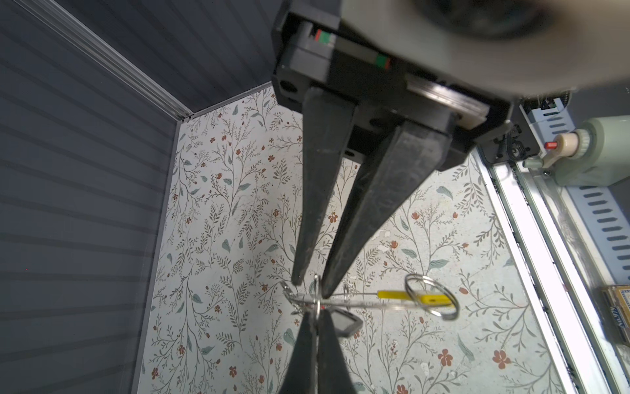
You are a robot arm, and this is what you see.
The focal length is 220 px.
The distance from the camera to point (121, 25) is 50.3 cm.
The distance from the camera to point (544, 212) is 31.1 cm.
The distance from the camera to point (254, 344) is 39.9 cm.
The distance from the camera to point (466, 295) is 31.2 cm.
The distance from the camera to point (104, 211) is 50.0 cm.
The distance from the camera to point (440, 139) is 8.3 cm.
